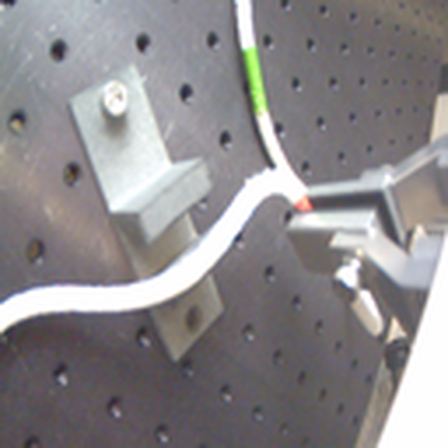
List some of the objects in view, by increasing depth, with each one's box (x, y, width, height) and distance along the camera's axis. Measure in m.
- grey metal bracket: [70, 66, 154, 294]; 0.117 m
- silver screw: [102, 80, 28, 39]; 0.125 m

